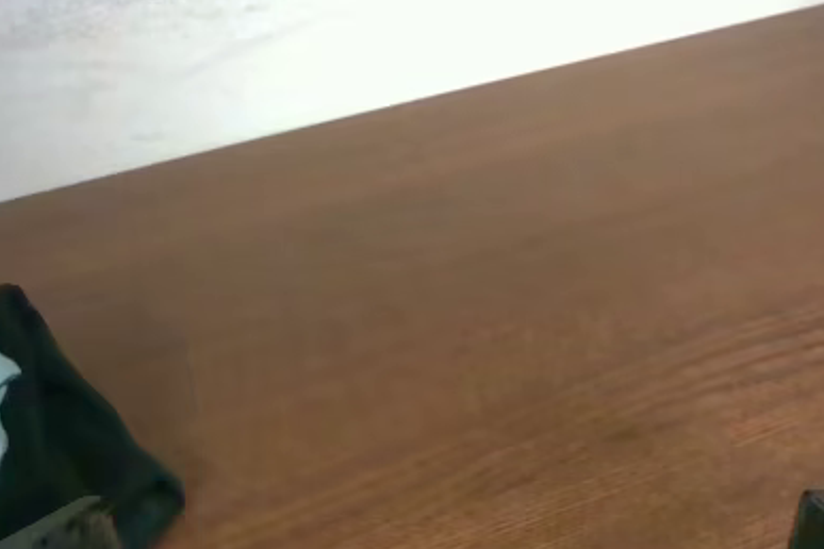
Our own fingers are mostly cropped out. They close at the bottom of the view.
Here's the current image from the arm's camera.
Question: distance left right from fingers to the dark garment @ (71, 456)?
Answer: left by 162 mm

Question: The dark garment — how far ahead of the fingertips along the approach axis?
Answer: approx. 155 mm

